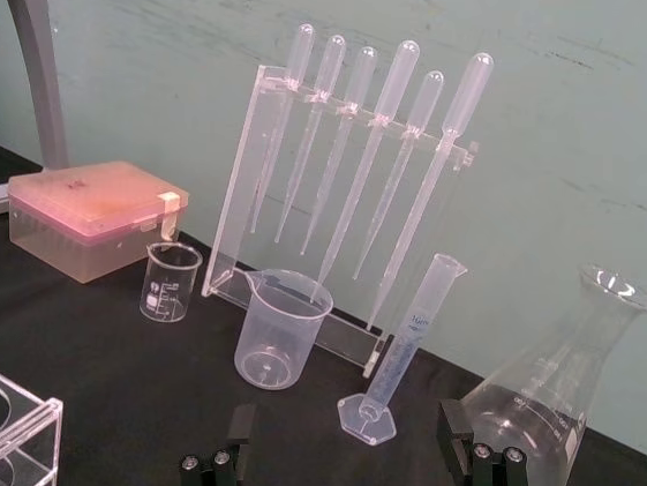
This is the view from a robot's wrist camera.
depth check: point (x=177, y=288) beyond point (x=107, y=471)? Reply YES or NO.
YES
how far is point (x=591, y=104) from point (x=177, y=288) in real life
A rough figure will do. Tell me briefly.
My estimate is 496 mm.
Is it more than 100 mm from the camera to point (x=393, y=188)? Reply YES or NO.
YES
